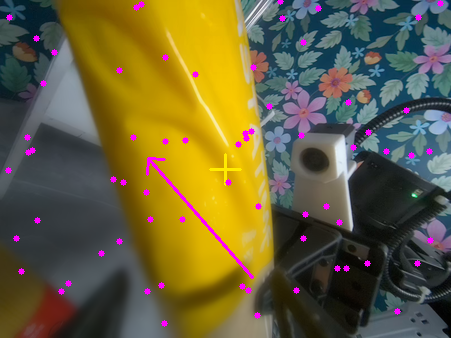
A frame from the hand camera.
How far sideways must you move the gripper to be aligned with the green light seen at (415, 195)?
7.4in to the right.

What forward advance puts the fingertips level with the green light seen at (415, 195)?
2.9in.

